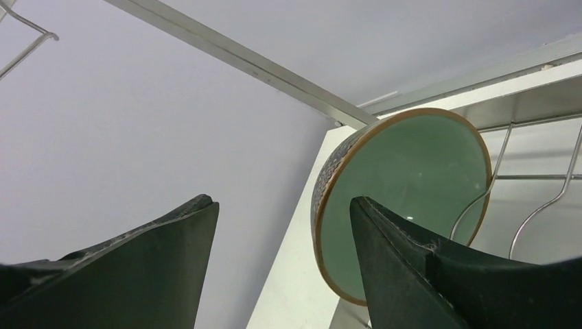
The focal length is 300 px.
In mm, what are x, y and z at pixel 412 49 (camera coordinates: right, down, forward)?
(145, -134, 347)

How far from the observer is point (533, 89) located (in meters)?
0.16

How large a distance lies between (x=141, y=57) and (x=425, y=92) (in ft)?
1.59

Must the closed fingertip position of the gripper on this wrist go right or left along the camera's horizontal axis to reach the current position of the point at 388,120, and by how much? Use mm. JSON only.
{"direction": "right", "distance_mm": 52}

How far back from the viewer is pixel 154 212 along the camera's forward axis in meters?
0.55

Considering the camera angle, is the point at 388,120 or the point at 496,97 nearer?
the point at 388,120

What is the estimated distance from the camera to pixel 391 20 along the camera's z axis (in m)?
0.32

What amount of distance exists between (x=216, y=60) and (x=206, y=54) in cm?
2.2

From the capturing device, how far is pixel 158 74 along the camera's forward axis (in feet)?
1.80

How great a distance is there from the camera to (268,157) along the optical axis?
616 mm

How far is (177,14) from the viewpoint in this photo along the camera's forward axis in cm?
20.0

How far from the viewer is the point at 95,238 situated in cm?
51.8

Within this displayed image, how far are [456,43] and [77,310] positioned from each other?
0.36m

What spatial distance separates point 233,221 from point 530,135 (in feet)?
1.62

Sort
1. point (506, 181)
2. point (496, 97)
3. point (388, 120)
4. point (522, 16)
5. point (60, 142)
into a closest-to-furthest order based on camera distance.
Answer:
point (388, 120), point (496, 97), point (506, 181), point (522, 16), point (60, 142)

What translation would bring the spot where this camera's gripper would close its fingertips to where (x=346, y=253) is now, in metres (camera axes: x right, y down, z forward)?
(0.035, 0.032, 0.016)

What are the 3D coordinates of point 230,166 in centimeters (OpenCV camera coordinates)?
(-11.6, 0.6, 59.2)

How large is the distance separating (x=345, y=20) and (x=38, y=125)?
0.52 m

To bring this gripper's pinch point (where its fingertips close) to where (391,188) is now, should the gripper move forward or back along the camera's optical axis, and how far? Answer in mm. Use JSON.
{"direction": "forward", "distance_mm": 47}

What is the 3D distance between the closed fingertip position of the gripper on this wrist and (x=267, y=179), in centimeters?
46.8

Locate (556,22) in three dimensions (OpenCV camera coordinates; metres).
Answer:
(0.219, -0.116, 0.241)

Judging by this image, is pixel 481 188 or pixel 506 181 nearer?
pixel 481 188

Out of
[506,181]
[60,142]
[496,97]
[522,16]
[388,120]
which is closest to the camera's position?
[388,120]

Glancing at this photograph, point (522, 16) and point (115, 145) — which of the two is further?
point (115, 145)

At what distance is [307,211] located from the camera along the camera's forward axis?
0.53m

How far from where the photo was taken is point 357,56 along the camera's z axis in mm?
409

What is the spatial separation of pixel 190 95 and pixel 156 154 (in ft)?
0.42
